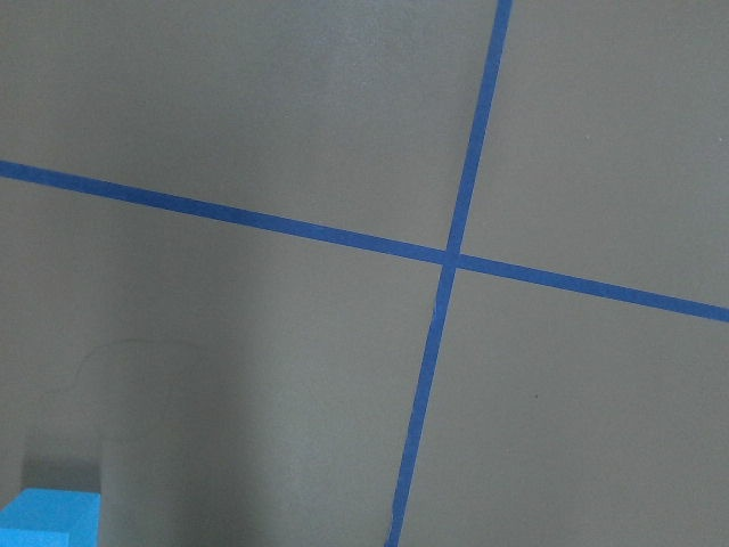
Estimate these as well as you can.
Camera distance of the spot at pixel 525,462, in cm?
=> 37.4
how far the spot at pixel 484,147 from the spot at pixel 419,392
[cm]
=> 17.0
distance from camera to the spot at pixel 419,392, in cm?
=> 36.0
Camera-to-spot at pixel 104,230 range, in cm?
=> 32.6
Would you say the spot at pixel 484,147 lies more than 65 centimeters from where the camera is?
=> nope
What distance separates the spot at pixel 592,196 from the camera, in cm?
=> 35.9
